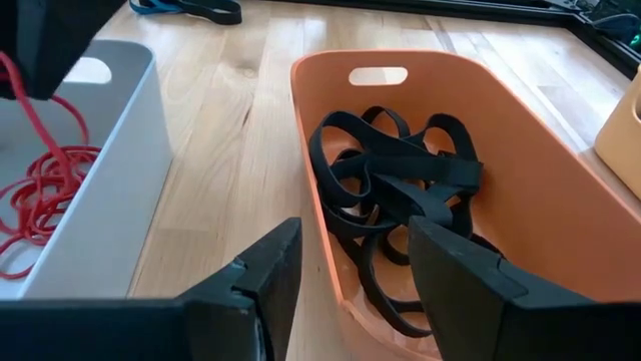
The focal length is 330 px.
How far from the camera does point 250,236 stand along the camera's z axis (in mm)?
215

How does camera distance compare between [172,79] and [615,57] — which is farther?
[615,57]

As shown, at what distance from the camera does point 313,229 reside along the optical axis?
0.223 m

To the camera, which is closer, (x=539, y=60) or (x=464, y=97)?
(x=464, y=97)

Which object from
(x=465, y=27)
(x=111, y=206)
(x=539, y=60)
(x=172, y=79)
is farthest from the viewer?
(x=465, y=27)

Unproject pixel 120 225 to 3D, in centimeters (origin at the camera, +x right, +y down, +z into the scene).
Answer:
(-10.0, 2.3, 16.3)

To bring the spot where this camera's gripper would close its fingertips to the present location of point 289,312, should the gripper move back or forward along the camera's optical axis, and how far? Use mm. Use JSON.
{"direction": "back", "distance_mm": 22}

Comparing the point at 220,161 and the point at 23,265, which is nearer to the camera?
the point at 23,265

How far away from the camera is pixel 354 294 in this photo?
19.2 centimetres

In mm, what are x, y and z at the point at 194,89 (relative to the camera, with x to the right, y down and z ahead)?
(-122, -88, 319)

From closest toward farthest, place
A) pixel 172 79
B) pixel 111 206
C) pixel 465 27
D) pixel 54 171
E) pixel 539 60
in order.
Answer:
pixel 111 206 → pixel 54 171 → pixel 172 79 → pixel 539 60 → pixel 465 27

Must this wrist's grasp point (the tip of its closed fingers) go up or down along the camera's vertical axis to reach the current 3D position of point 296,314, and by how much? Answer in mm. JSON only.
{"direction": "down", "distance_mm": 57}

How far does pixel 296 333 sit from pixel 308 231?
0.066 metres

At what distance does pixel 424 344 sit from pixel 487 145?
0.151 metres

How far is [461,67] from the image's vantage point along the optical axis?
24.6 cm

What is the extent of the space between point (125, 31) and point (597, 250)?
1.591 ft

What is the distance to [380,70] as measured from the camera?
37.6cm

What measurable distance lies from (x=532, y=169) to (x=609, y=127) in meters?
0.152

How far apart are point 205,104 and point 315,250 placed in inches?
7.13

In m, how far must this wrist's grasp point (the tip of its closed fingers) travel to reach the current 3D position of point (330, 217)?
0.084

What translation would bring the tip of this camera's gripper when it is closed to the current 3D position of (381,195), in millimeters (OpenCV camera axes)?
(29, -9, 97)

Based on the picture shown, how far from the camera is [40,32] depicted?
0.136 meters

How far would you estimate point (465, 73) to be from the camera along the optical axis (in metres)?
0.247

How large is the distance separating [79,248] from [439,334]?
0.433 ft

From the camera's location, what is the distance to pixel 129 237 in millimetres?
177

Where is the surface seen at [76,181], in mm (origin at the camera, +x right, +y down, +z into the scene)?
(-164, 1, 219)

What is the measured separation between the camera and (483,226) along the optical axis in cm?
23.1
